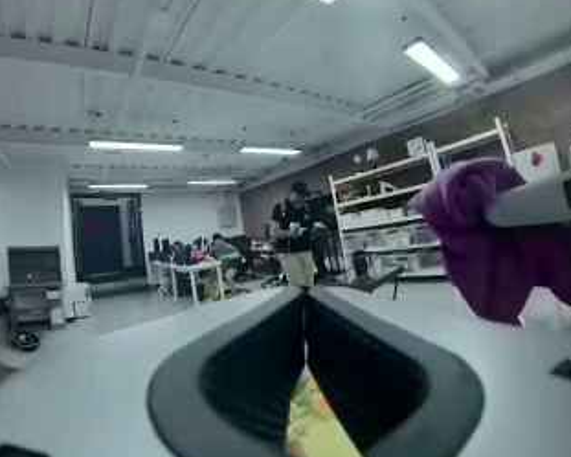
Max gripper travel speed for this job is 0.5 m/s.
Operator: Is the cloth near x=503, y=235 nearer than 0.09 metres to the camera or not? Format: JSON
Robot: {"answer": false}
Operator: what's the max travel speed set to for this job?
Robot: It's set to 0.5 m/s.
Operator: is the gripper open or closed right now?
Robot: Closed, fingertips touching
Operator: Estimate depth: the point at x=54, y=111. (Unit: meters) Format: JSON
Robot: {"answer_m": 2.64}
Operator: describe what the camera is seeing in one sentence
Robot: A wrist or gripper camera view over a pale work surface, with dark gripper fingers up front, purple cloth on the right, and a workshop with shelves, tables and people behind.
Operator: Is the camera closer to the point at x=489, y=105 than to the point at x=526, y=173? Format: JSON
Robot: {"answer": false}
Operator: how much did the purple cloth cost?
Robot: Can't tell its price from a photo.
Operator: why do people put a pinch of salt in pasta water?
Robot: It seasons the pasta as it cooks.
